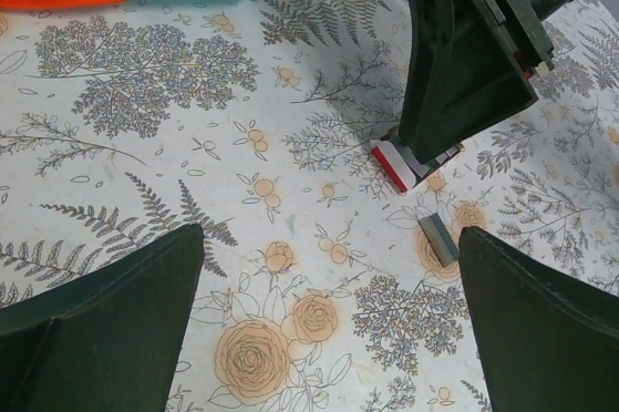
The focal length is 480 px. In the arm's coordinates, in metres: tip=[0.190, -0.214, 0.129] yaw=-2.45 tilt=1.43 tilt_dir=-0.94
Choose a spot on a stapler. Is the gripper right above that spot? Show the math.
Stapler: at (401, 164)
Spot straight below the gripper: (238, 324)
Offset right in the image ≈ 0.098 m
Offset up in the image ≈ 0.117 m
Image right, in the arm's axes = (cos(yaw), sin(yaw)) = (cos(-2.45), sin(-2.45)) = (-0.770, -0.638)
Image up, in the arm's axes = (-sin(yaw), cos(yaw)) = (0.638, -0.770)
Move = offset right · image right + offset up · image up = 0.098 · (-0.770, -0.638) + 0.117 · (0.638, -0.770) = (-0.001, -0.153) m
New position = tip + move = (0.190, -0.214) + (-0.001, -0.153) = (0.189, -0.367) m
Length of the move = √((-0.001)² + (-0.153)²) = 0.153 m
Lined up (within 0.02 m)? 0.153 ≥ 0.02, so no
